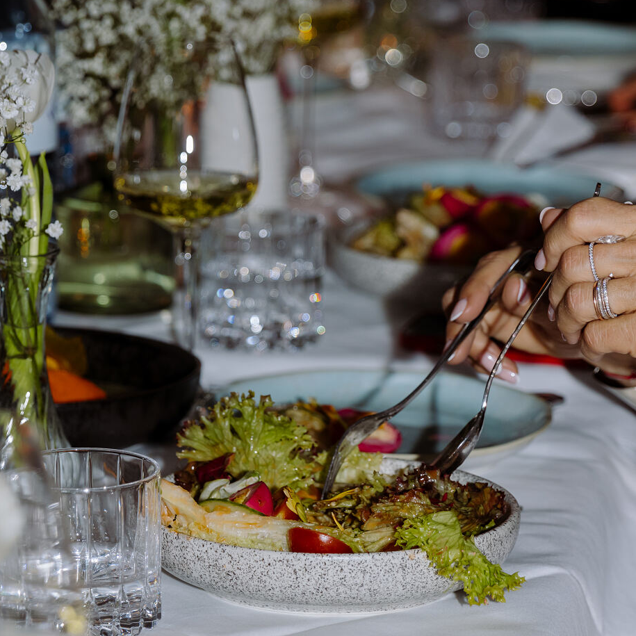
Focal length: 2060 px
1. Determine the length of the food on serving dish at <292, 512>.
208 millimetres.
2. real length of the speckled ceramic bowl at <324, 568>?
182 millimetres.
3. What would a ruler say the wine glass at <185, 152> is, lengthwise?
221 millimetres.
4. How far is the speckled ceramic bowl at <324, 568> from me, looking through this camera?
1098 millimetres.
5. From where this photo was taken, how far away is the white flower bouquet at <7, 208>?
1126 millimetres.
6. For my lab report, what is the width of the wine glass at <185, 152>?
103 millimetres.
